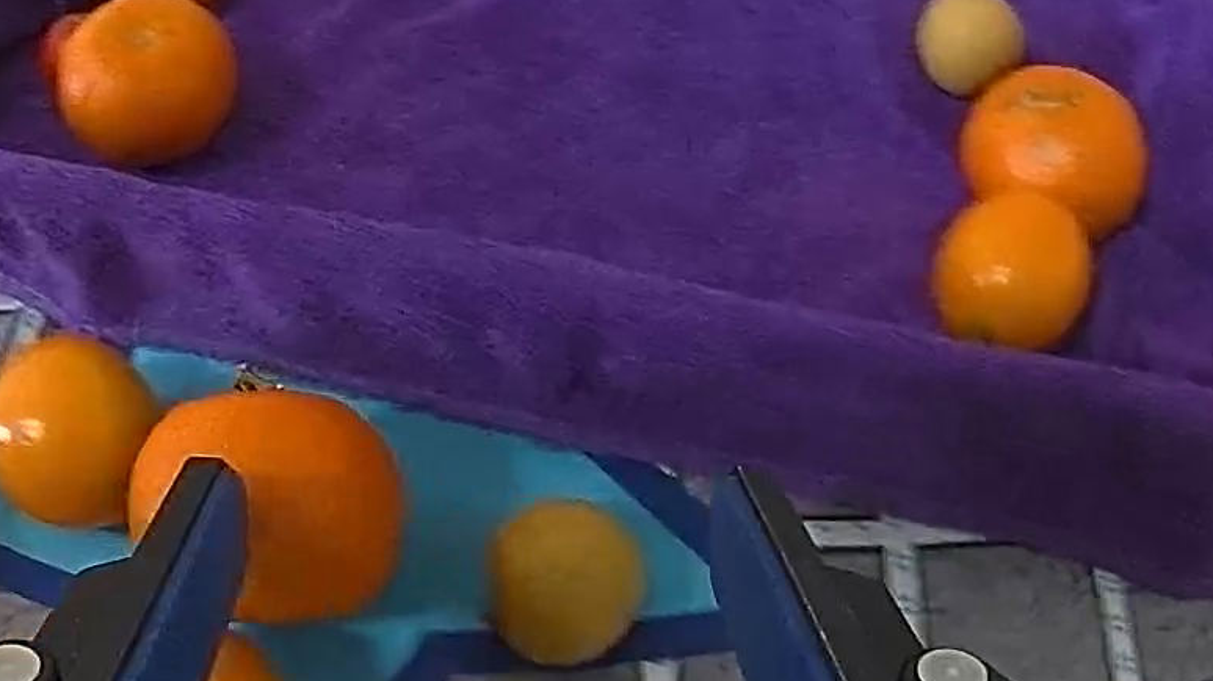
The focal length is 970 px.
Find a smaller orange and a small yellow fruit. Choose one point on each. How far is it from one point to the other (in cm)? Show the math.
Smaller orange: at (1011, 276), depth ≈ 15.5 cm
Small yellow fruit: at (558, 565), depth ≈ 13.5 cm
Difference across the image ≈ 9.4 cm
Depth difference = 15.5 - 13.5 = 2.0 cm
Total distance = sqrt(difference across the image^2 + depth difference^2) = sqrt(9.4^2 + 2.0^2) = 9.6 cm
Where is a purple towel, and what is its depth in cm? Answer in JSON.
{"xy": [585, 149], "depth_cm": 20.8}
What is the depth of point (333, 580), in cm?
13.0
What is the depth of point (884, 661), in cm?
7.5
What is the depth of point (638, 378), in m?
0.151
